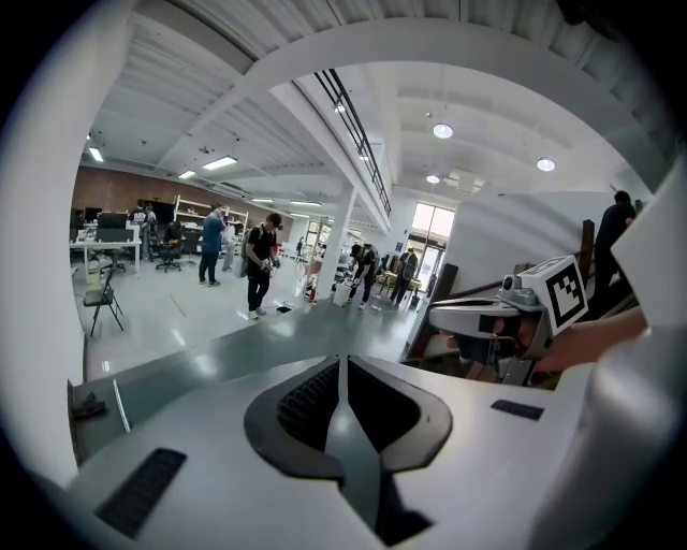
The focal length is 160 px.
From the viewpoint of this photo, point (329, 198) is 4.7 meters away.
Out of point (248, 145) and point (444, 217), the one further from the camera is point (444, 217).
The distance from the camera to point (410, 225) exceeds that to point (442, 179) by 1.5 meters.
The depth at point (234, 295) is 3.0 meters.
Between point (301, 222) and point (234, 295), the distance is 3.8 meters.
The image puts point (301, 222) at a depth of 5.9 meters.
The vector from point (444, 217) to point (410, 225) has a length of 1.7 meters.
